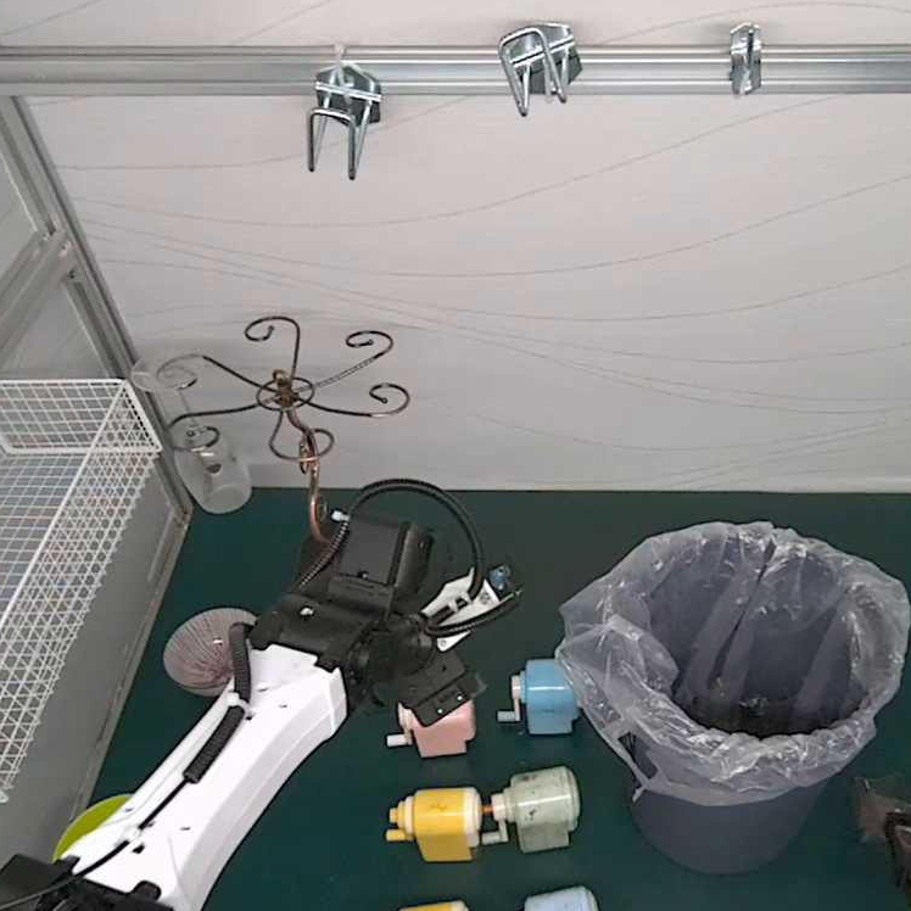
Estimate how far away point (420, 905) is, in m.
0.799
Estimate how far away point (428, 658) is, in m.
0.752
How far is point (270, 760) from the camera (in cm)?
52.0
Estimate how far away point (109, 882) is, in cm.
43.5
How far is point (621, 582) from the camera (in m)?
0.753
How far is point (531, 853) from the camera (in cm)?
90.3
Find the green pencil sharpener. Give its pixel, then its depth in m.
(543, 805), 0.859 m
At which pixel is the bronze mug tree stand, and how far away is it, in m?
(297, 402), 0.889 m
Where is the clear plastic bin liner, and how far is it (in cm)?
(716, 659), 87.6 cm
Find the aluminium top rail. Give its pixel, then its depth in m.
(348, 70), 0.787 m
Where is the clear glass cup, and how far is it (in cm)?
(206, 467), 99.2 cm
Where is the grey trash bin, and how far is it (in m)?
(747, 838), 0.900 m
